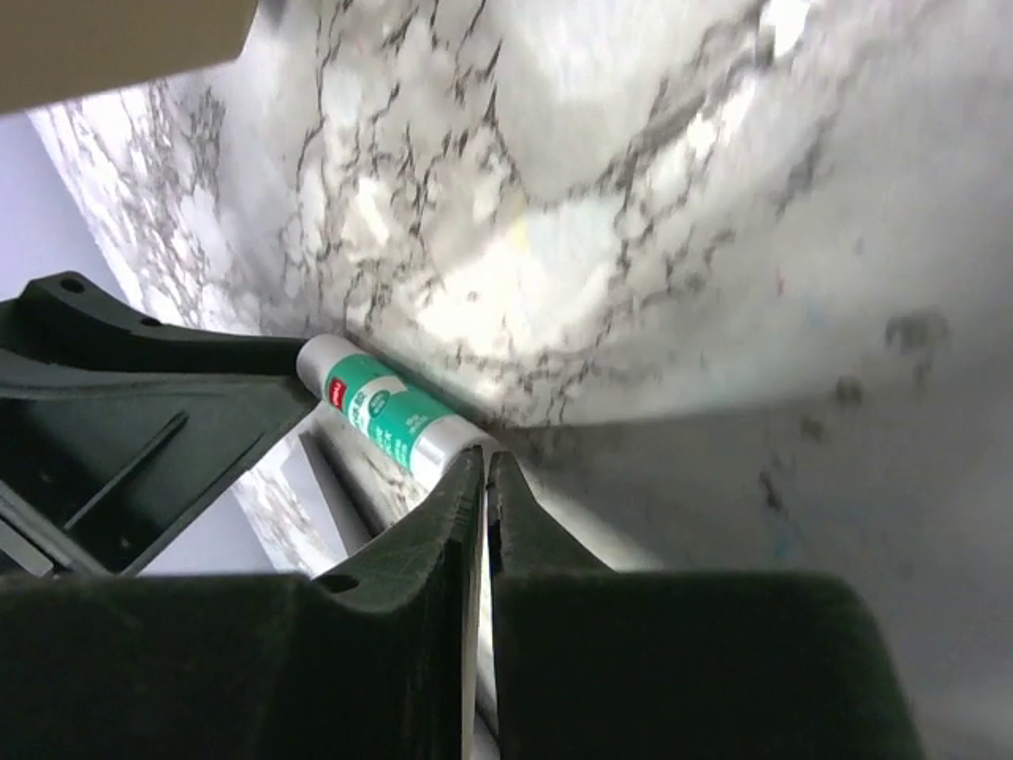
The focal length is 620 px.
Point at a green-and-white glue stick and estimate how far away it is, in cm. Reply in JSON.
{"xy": [413, 428], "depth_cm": 16.0}
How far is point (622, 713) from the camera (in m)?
0.029
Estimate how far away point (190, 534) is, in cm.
72.5
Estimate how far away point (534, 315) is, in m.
0.123
